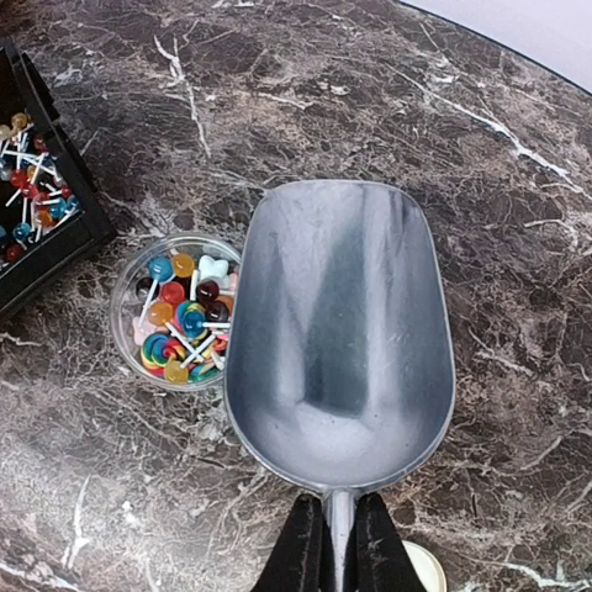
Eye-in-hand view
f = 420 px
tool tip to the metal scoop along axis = 4 cm
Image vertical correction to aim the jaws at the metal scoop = up
